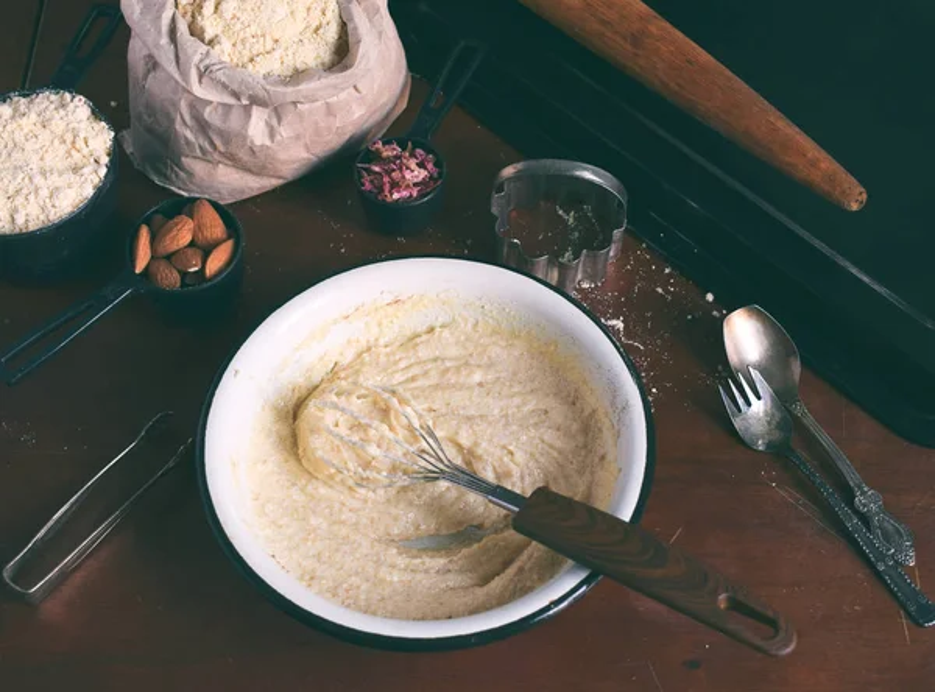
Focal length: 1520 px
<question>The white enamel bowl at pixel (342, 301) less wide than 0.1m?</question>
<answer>No.</answer>
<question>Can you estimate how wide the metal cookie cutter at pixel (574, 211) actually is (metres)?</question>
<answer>~0.063m.</answer>
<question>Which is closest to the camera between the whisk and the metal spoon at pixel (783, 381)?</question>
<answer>The whisk.</answer>
